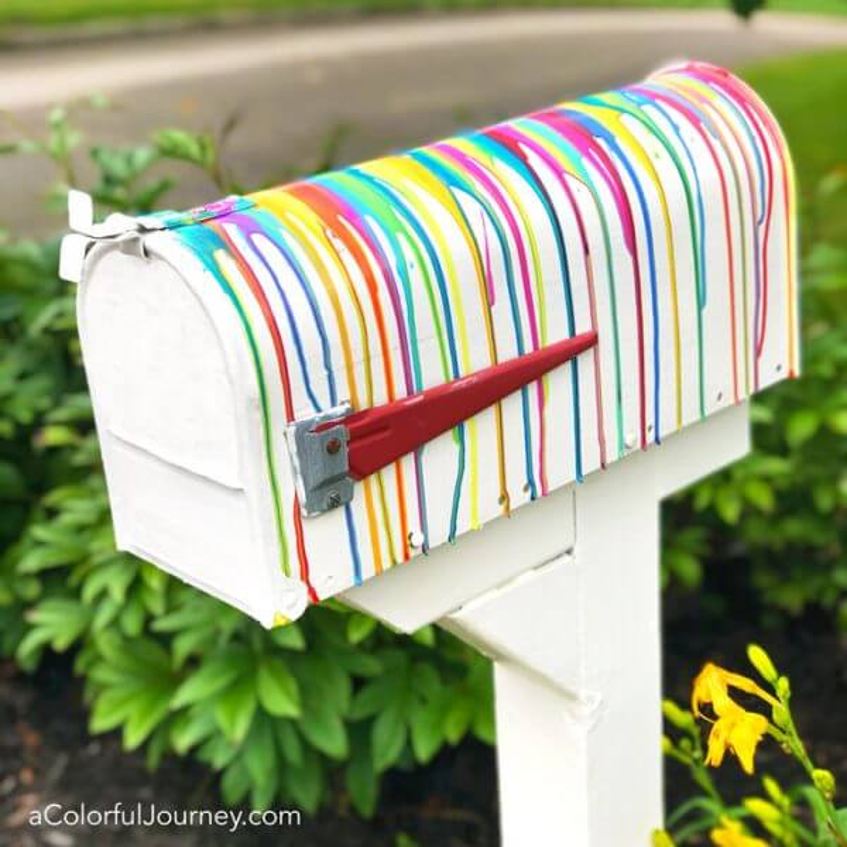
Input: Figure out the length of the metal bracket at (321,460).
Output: 0.06 m
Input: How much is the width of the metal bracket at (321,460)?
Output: 0.03 m
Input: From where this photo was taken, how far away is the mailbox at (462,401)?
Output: 1.27 m
